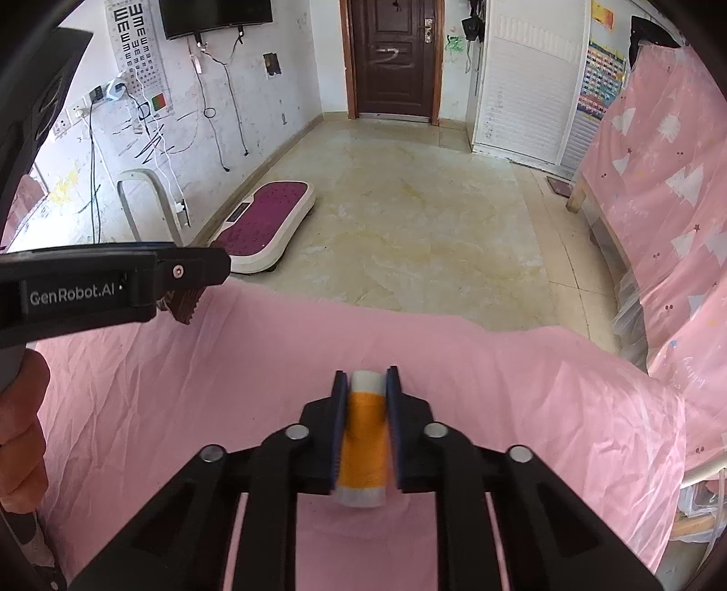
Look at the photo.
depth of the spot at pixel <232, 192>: 143 centimeters
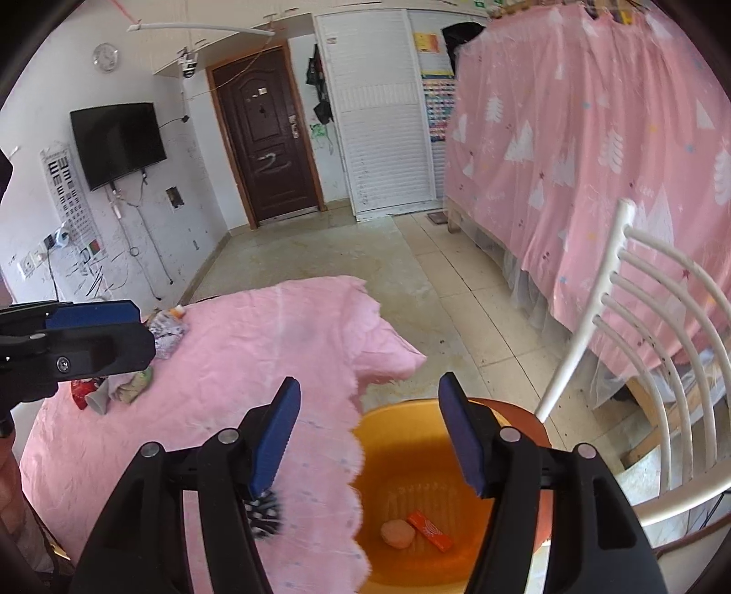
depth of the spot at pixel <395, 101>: 183 centimeters
